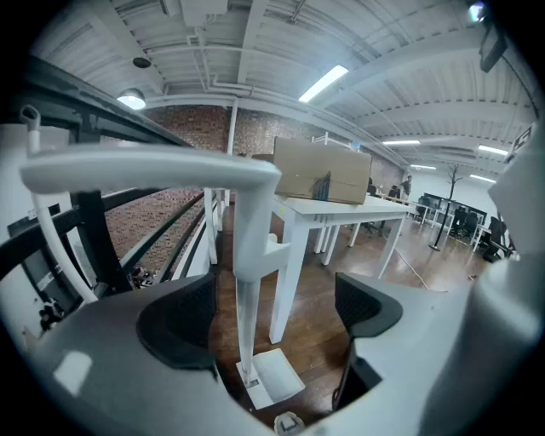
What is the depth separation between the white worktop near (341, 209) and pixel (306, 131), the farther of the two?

Around 265.0cm

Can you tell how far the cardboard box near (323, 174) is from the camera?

Around 28.4cm

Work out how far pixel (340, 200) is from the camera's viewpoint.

Around 30.1cm

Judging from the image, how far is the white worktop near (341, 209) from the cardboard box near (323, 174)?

Around 9.6cm

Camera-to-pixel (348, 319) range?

Around 8.0cm

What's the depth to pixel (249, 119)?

Around 246.9cm

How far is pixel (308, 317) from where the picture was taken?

Around 74.1cm

